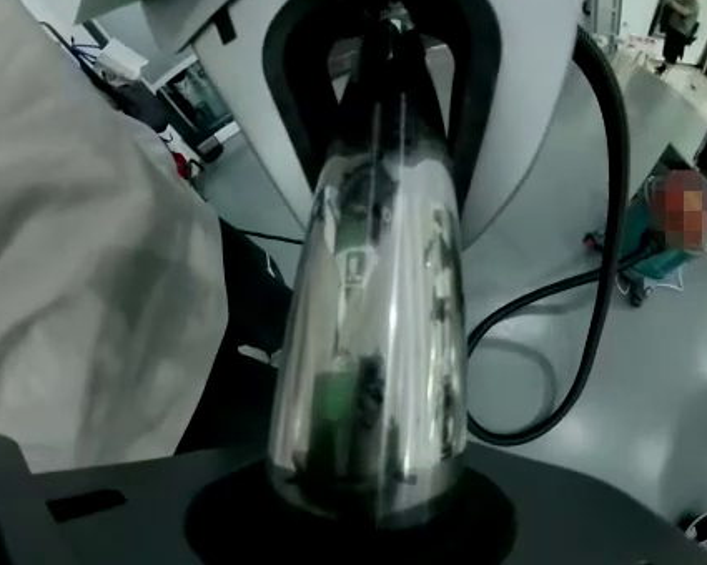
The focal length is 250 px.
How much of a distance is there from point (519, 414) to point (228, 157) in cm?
230.1

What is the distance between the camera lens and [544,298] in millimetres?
806

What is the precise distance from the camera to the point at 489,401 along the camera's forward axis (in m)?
0.72

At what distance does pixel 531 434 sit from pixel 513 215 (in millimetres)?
868

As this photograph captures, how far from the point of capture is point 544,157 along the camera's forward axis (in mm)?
1056

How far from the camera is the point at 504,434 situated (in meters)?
0.67

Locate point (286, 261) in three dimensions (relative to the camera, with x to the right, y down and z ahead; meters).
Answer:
(-0.311, -0.099, 1.162)

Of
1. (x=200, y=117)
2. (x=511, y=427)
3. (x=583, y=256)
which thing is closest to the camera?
(x=511, y=427)

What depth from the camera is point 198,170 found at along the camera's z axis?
5.752ft

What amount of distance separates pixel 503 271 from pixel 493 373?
39.0 centimetres

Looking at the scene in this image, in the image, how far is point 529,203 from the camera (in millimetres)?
973

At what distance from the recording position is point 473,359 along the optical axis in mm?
795

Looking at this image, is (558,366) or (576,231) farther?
(576,231)

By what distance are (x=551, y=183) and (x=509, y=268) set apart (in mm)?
551

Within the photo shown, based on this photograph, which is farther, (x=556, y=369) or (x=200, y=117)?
(x=200, y=117)

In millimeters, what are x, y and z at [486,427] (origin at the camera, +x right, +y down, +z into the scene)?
(443, 478, 695)

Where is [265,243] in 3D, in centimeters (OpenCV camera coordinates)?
(-44.6, -20.1, 124.2)

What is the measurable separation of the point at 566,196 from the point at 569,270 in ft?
1.30

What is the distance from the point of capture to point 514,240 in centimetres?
92.6

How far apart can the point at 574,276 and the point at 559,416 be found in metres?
0.51

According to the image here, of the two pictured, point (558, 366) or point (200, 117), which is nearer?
point (558, 366)

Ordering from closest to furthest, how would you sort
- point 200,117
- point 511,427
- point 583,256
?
point 511,427 < point 583,256 < point 200,117

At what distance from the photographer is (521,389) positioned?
27.95 inches
